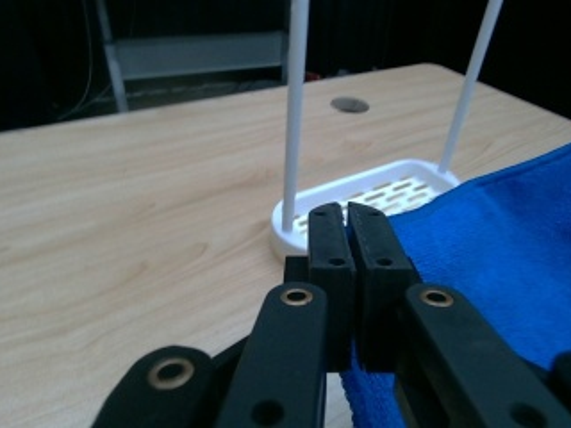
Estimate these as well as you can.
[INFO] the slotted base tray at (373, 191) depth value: 0.322 meters.
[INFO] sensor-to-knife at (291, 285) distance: Not in frame.
